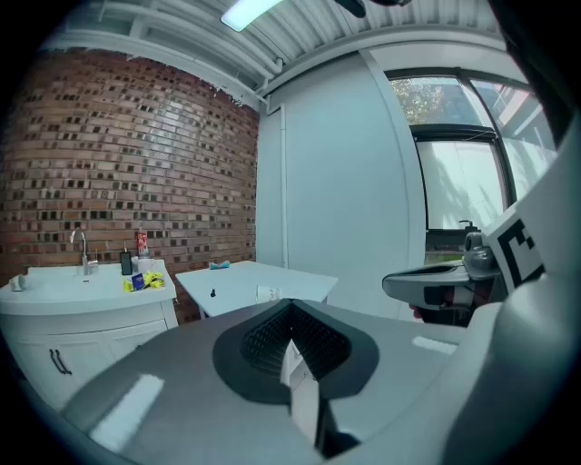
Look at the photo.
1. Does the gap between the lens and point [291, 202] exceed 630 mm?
Yes.
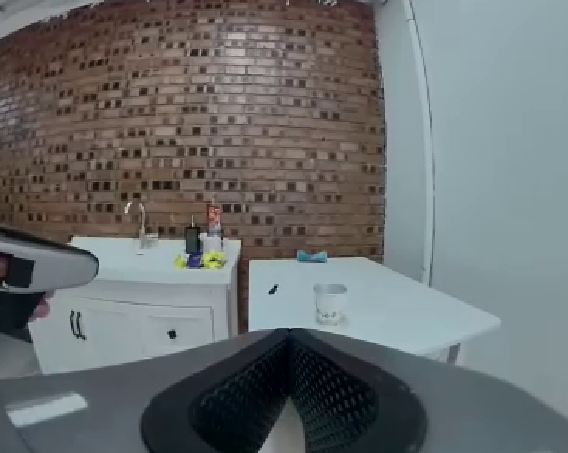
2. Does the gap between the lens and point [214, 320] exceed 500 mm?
Yes.
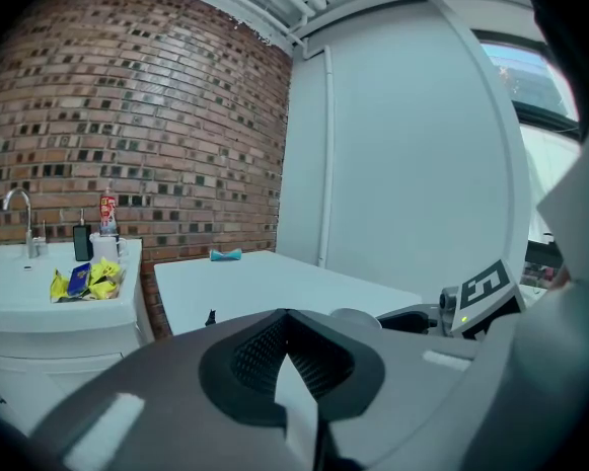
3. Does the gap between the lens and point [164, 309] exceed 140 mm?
Yes.
